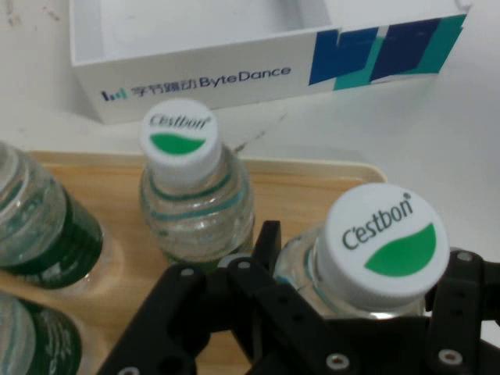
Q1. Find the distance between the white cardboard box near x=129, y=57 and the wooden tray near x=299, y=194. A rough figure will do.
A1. 16 cm

